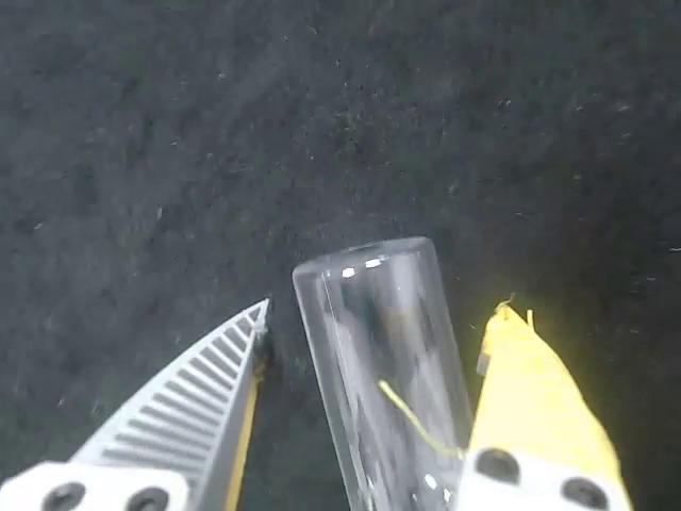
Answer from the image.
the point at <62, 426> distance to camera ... 16.6 cm
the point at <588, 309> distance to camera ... 16.1 cm
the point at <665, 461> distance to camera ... 16.2 cm
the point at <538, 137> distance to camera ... 15.9 cm
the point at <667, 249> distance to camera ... 16.0 cm
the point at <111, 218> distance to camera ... 16.3 cm
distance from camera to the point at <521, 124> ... 15.9 cm
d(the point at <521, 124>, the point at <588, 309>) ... 6.5 cm
